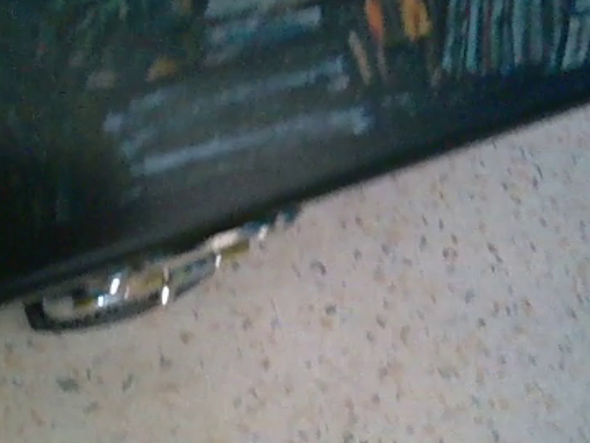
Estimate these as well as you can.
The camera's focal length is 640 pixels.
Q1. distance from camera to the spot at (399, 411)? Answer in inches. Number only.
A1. 6.4

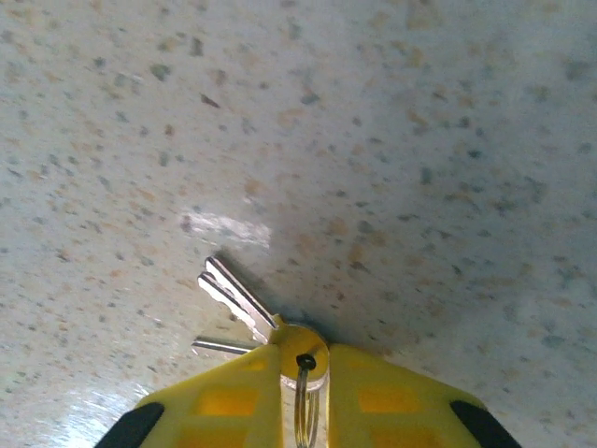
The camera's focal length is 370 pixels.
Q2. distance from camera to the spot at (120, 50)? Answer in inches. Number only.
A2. 3.0

